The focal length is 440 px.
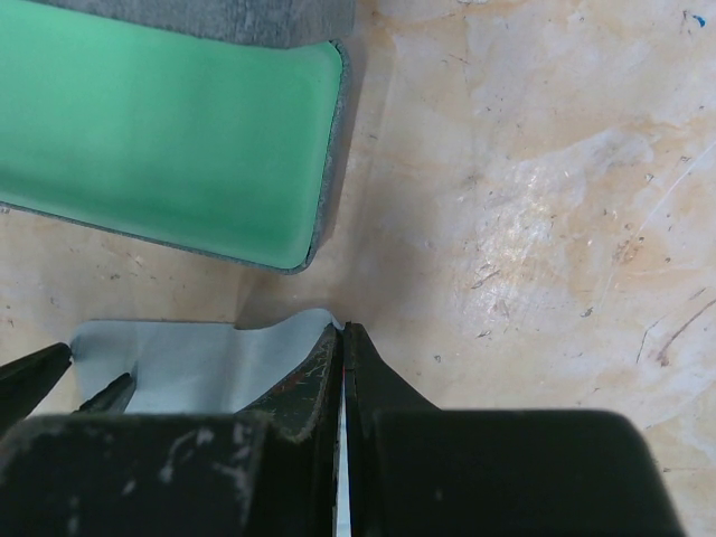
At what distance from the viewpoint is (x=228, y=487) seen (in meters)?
0.030

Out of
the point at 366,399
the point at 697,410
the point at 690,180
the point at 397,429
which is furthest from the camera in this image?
the point at 697,410

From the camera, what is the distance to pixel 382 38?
12.3 centimetres

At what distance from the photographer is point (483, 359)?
0.489 ft

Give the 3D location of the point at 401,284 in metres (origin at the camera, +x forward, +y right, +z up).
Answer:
(0.144, 0.014, -0.004)

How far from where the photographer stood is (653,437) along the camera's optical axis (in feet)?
0.495

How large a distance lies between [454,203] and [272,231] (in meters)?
0.057

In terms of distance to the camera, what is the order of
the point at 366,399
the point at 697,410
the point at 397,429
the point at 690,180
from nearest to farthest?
the point at 397,429 < the point at 366,399 < the point at 690,180 < the point at 697,410

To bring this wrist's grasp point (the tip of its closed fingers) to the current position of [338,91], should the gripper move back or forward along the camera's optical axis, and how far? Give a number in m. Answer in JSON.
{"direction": "back", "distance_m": 0.035}

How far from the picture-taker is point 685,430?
0.487 ft

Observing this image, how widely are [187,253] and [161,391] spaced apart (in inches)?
2.22

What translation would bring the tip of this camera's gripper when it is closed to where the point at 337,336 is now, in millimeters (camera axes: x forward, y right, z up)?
(-19, -2, 1)

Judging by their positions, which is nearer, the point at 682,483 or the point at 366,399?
the point at 366,399

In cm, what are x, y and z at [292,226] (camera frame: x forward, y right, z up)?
(13.7, -2.0, 1.4)

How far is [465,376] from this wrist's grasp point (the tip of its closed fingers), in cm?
4.4

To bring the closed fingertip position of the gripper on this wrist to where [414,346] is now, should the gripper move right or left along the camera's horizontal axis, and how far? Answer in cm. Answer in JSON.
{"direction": "right", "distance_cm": 2.3}

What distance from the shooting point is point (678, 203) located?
0.417ft

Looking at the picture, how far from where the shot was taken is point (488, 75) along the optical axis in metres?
0.123

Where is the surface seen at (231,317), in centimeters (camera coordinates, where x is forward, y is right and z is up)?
(15.5, -4.5, -1.6)

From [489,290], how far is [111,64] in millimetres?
137

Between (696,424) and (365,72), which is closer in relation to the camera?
(365,72)

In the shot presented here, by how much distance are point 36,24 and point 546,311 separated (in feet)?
0.596

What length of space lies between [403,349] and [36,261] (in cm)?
13.6

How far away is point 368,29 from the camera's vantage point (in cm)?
12.3

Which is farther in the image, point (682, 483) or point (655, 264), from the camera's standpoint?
point (682, 483)

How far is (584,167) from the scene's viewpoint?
0.127 metres

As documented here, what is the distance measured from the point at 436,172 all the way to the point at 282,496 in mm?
110
